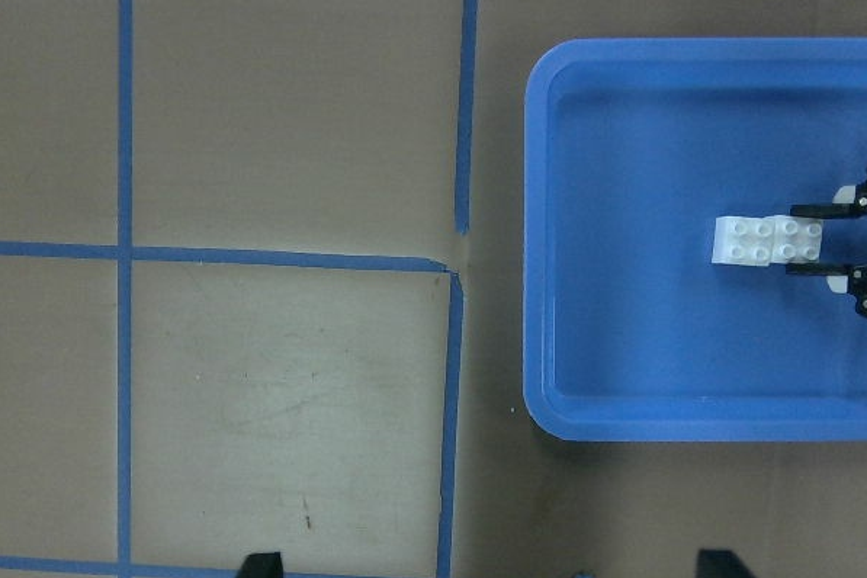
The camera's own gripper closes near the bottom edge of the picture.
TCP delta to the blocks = 206 millimetres right, 74 millimetres up, 305 millimetres forward
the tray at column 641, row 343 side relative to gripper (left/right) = right
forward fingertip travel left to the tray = 326 millimetres
